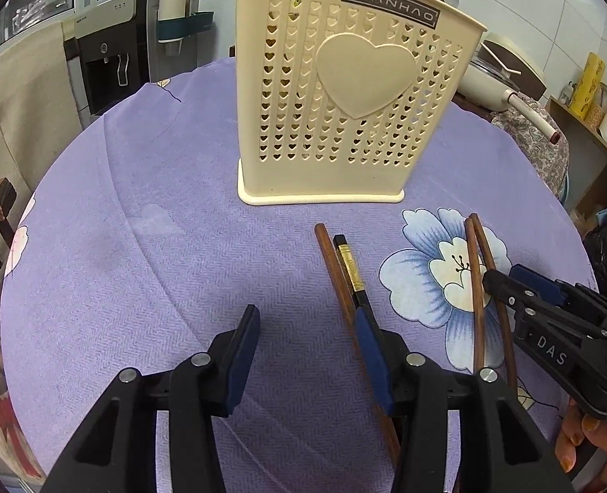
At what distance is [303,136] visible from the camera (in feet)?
0.463

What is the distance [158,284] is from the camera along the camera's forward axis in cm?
13.0

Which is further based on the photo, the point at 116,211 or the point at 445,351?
the point at 116,211

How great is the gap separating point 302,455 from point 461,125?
488mm

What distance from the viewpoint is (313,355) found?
12.0 centimetres

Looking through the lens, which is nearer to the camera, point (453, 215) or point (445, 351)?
point (445, 351)

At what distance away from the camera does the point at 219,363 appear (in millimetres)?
75

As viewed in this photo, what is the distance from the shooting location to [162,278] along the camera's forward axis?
0.435 feet

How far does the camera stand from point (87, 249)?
5.26 inches

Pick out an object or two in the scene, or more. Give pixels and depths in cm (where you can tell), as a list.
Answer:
- cream perforated utensil holder [340, 100]: 12.1 cm
- water dispenser [107, 58]
- brown chopstick [334, 267]: 14.8 cm

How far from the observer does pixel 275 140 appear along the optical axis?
0.141 metres

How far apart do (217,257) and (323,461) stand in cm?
12.6

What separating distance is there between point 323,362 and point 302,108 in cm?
13.2

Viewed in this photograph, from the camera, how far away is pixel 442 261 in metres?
0.166

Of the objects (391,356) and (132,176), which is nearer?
(391,356)

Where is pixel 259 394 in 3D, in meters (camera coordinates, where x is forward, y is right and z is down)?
(0.105, -0.021, 0.069)

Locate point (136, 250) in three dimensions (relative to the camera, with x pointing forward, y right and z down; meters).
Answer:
(0.140, -0.108, 0.003)

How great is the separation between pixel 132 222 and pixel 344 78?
163 millimetres
